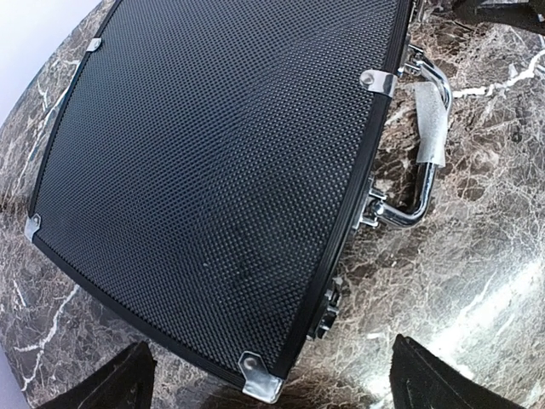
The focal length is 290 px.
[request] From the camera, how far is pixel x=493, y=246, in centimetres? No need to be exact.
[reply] about 14 cm
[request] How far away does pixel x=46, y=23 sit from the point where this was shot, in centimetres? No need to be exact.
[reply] about 25 cm
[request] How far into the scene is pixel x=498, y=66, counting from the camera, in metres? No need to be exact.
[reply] about 0.15 m
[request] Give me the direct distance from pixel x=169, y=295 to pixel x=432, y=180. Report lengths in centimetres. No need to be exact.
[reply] about 15 cm
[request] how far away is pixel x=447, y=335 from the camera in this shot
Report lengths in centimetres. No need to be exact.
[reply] about 15 cm
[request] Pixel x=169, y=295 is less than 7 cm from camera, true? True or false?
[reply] false
